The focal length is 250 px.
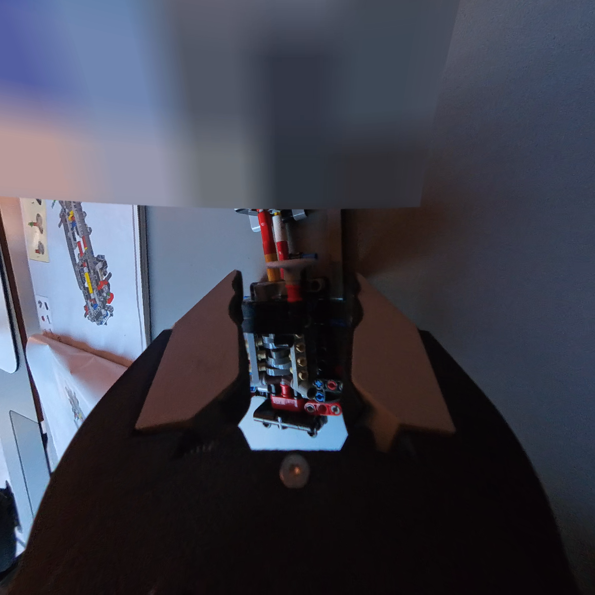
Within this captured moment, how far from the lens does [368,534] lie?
0.042m

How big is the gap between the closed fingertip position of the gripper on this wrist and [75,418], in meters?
0.333

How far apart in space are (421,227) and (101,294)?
28.9cm

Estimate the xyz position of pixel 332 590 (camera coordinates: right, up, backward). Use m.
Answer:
(0.005, -0.043, -0.037)

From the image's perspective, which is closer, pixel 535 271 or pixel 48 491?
pixel 48 491

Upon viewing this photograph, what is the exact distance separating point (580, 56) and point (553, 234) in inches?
2.79

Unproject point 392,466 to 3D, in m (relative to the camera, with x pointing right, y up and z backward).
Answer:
(0.019, -0.034, -0.051)

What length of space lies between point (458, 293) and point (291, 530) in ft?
0.437

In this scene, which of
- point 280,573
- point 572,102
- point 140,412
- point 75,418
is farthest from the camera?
point 75,418

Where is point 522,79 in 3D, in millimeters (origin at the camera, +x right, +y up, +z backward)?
(100, 97, -111)

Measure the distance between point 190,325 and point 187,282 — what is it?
12.9 centimetres

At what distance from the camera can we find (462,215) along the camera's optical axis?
5.02 inches

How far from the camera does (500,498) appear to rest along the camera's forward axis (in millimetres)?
49

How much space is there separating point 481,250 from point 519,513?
0.115m

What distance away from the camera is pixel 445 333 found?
5.50 inches

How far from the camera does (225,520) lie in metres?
0.043

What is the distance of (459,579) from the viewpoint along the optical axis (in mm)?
38

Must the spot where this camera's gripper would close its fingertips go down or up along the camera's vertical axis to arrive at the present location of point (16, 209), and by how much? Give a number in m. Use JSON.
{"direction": "up", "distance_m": 0.088}

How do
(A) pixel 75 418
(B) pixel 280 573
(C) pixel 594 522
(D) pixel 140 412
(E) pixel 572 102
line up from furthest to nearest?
(A) pixel 75 418
(C) pixel 594 522
(E) pixel 572 102
(D) pixel 140 412
(B) pixel 280 573

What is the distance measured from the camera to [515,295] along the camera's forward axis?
125 mm

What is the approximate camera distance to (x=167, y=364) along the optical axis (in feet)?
0.254

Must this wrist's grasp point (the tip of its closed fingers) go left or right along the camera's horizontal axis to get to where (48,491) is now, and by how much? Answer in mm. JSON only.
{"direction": "left", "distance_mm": 49}

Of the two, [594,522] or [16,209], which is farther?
[16,209]

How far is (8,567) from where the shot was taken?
4.848ft

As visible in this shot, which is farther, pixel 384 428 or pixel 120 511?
pixel 384 428

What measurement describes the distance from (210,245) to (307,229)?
0.081 metres

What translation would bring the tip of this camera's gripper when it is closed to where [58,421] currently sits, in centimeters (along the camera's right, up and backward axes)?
(-30.3, -17.3, -16.5)
